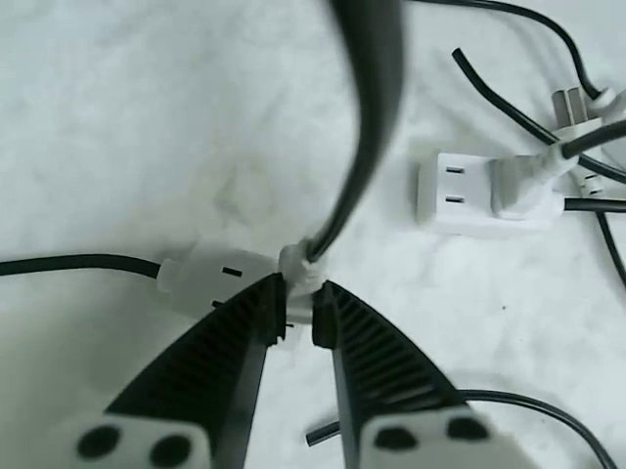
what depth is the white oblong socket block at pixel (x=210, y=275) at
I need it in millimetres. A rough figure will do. 168
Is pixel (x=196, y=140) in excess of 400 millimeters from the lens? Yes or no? No
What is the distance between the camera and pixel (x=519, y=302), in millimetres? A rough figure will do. 184
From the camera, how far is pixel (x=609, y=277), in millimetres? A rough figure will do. 191
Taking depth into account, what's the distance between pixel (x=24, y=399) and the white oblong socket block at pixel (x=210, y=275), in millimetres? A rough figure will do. 75
